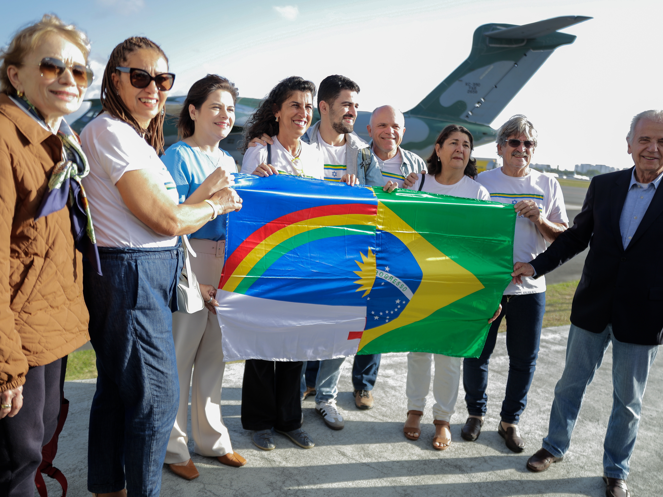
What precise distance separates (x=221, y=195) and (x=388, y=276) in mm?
1194

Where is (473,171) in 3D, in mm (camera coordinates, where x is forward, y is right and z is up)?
(3266, 985, 533)

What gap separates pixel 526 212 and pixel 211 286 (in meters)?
1.93

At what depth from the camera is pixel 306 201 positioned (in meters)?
2.74

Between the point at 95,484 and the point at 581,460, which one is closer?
the point at 95,484

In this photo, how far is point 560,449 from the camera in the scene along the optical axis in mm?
2844

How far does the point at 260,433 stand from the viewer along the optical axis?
2903 mm

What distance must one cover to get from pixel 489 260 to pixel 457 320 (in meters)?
0.43

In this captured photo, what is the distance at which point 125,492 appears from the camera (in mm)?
2225

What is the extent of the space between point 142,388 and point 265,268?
1000 mm

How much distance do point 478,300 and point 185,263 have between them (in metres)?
1.77

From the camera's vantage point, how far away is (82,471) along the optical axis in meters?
2.57

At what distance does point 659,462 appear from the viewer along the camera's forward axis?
2.92 meters

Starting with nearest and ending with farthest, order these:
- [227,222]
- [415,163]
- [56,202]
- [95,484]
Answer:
[56,202]
[95,484]
[227,222]
[415,163]

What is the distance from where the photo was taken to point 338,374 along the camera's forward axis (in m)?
3.40

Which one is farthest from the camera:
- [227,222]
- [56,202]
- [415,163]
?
[415,163]

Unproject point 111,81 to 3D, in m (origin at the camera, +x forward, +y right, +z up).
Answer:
(1.85, -0.85, 0.65)

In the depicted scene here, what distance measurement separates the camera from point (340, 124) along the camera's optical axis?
11.0 feet

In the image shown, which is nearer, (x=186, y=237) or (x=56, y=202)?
(x=56, y=202)

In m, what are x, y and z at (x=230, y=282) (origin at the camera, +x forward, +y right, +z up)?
(2.59, -0.55, -0.19)

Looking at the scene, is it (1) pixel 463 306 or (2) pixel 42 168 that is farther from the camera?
(1) pixel 463 306

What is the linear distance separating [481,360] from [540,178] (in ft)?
4.19

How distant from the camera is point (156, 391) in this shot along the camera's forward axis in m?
1.89
